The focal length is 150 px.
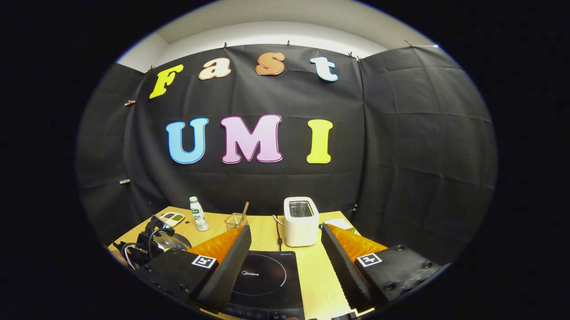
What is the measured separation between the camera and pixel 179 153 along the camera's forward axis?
2.454ft

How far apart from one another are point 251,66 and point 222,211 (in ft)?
3.845

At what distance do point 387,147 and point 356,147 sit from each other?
0.228 m

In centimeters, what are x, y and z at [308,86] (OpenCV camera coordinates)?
(15.5, -59.1, 83.1)

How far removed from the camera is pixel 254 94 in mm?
792

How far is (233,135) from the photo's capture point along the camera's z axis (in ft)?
2.683

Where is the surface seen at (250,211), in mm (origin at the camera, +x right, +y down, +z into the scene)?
(-235, 367, 902)

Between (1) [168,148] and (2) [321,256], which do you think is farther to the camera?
(1) [168,148]

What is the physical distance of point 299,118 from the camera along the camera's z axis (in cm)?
85.3

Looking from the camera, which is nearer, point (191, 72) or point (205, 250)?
point (205, 250)

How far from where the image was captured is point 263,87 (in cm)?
79.5

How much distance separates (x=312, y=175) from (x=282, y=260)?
0.641 metres

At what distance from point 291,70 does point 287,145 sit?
0.613 meters

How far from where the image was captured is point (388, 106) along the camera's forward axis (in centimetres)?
73.0

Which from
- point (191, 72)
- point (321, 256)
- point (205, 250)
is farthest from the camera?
point (191, 72)

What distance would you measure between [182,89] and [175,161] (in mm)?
575

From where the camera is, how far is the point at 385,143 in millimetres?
785

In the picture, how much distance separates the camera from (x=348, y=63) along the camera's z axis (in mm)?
855

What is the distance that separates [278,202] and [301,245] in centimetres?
46.5

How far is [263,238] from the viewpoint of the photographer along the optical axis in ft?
1.789

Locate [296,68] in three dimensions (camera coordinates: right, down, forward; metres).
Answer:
(0.074, -0.757, 0.805)

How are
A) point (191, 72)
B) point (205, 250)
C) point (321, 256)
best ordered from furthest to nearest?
point (191, 72), point (321, 256), point (205, 250)
